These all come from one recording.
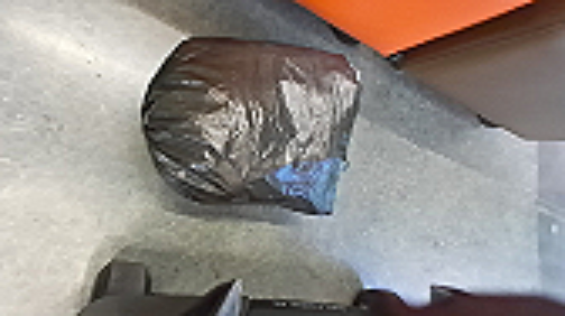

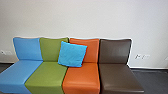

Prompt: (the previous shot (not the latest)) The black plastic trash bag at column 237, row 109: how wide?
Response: roughly 31.8cm

